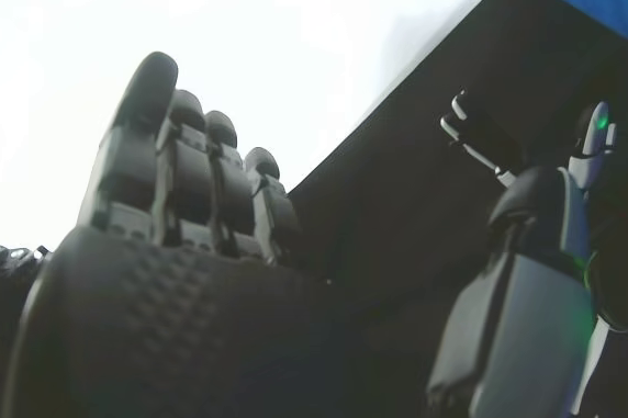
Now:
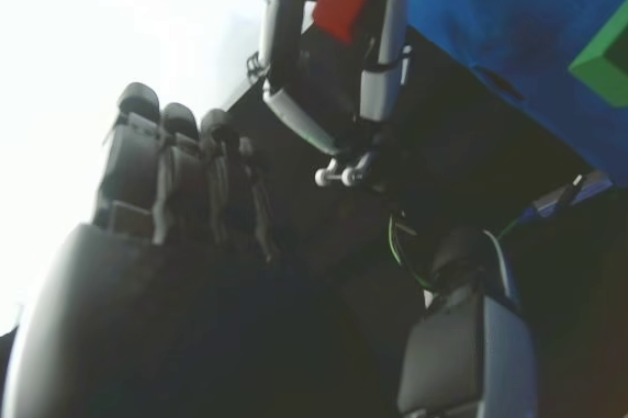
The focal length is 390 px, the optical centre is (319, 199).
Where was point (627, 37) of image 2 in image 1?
out of view
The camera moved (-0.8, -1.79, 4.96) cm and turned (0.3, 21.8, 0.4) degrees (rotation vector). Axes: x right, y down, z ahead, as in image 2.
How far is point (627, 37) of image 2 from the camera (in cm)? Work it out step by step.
Same point in image 1: out of view, so can't triangulate
Depth ~ 12.0 cm
